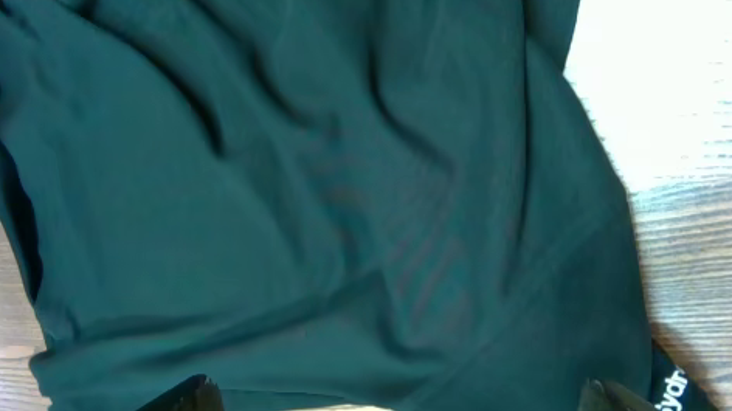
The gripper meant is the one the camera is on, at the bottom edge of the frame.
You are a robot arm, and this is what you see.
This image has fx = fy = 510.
**Question:** How far away is the black fabric located at column 307, row 200 from the hand's fingertips?
**Answer:** 24.1 cm

